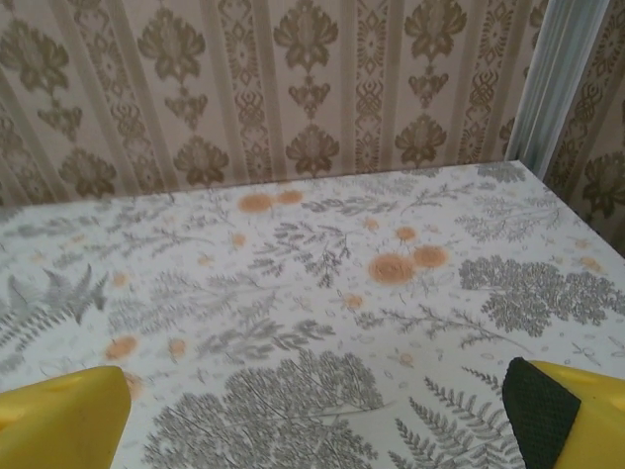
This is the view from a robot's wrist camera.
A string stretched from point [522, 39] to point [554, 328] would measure 33.2 centimetres.
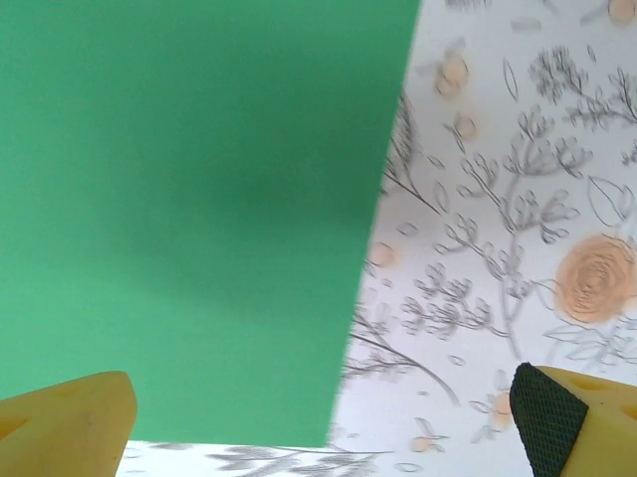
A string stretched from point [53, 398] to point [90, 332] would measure 6.7 centimetres.
